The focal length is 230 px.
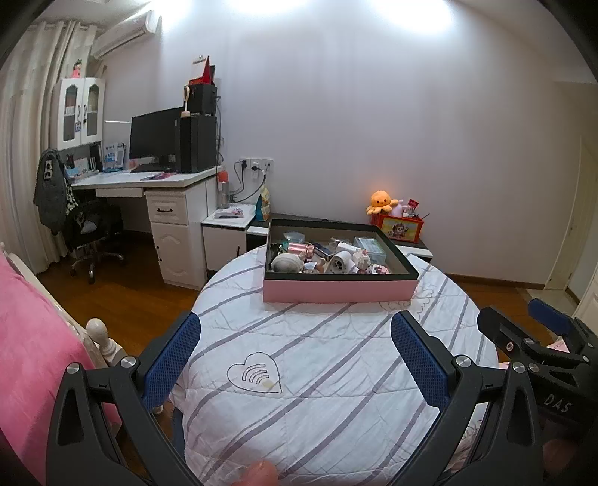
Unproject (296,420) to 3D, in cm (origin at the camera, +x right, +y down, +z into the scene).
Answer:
(0.3, 18.7, 19.6)

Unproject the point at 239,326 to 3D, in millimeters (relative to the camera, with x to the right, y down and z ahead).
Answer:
(-78, 118, 316)

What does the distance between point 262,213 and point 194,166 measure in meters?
0.54

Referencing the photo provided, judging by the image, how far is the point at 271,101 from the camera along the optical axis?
4.349 feet

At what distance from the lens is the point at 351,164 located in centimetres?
145.2

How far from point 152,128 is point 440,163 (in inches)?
83.53

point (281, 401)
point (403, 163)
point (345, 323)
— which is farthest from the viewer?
point (403, 163)

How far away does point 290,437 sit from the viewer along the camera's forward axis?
0.576 feet

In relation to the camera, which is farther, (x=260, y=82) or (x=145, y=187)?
(x=260, y=82)

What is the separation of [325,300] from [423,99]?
1590mm

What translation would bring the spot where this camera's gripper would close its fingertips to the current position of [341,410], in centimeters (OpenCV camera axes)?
(5.5, 15.0, 7.6)

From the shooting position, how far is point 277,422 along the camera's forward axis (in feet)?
0.63

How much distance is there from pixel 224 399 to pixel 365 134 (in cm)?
156.2

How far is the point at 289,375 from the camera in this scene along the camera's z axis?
25.1 cm

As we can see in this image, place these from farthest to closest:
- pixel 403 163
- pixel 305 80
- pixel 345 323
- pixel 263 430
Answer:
pixel 403 163
pixel 305 80
pixel 345 323
pixel 263 430

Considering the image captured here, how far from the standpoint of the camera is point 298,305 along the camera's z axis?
37.3cm

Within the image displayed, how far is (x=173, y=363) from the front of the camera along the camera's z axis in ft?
0.25

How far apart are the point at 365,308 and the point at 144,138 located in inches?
72.45

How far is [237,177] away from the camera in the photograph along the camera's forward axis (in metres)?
1.58

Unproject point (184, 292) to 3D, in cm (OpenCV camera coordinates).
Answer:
(-72.1, 30.7, 138.6)

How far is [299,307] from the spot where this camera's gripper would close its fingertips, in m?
0.25

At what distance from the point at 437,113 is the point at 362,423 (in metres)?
1.77

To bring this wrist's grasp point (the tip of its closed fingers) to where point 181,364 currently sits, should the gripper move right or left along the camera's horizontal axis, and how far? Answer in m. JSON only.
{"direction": "left", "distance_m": 0.048}

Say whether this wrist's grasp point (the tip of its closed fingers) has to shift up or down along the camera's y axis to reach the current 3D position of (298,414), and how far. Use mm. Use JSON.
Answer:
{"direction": "down", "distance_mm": 149}

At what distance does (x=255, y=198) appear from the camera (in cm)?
162.5

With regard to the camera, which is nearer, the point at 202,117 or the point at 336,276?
the point at 336,276
